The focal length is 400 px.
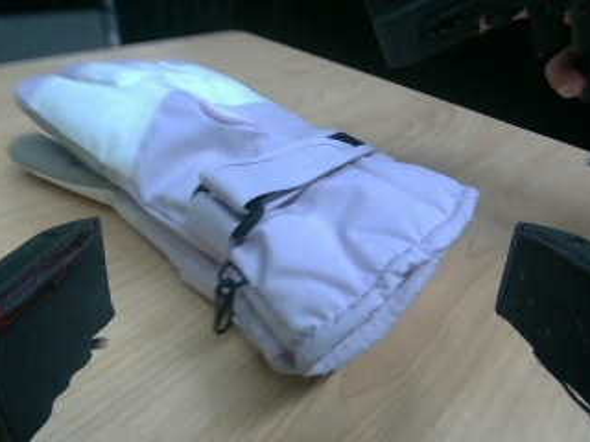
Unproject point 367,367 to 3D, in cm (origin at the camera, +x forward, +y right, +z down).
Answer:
(17.5, 3.1, 6.3)

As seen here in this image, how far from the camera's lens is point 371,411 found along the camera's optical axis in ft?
0.521

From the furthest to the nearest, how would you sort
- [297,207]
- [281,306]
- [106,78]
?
[106,78], [297,207], [281,306]

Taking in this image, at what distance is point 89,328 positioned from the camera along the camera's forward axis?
0.249 feet

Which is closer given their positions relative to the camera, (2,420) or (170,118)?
(2,420)

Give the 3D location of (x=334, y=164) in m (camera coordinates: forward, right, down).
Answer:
(0.167, 0.016, -0.023)

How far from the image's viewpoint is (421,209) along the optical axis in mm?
156

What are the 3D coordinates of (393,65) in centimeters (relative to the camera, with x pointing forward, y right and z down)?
(19.0, 4.6, -7.3)

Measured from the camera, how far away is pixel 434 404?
16.5 cm

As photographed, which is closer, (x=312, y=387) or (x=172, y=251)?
(x=312, y=387)

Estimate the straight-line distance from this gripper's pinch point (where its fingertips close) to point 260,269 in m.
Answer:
0.030

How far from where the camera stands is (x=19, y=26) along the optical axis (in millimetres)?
1121

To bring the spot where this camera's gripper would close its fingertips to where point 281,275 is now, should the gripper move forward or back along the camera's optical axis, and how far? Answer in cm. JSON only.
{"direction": "forward", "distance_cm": 2.1}

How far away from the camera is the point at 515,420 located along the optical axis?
0.539ft

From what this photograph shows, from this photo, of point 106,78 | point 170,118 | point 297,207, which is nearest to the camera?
point 297,207

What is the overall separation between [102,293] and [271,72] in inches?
17.28

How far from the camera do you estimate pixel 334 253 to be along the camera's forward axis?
141 millimetres

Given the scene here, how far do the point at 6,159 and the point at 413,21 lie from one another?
0.891 feet

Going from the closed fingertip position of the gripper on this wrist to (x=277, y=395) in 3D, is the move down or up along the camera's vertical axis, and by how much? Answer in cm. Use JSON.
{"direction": "down", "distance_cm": 6.2}

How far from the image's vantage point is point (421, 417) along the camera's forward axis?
160 millimetres

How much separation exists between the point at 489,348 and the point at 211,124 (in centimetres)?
16.5

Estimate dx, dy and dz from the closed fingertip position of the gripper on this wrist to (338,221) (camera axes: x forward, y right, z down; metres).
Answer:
(0.036, 0.015, -0.007)

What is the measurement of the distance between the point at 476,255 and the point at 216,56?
406 mm

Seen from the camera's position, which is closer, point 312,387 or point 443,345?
point 312,387

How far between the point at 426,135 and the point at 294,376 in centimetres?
28.3

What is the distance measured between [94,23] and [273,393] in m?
1.455

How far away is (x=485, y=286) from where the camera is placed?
22.5 centimetres
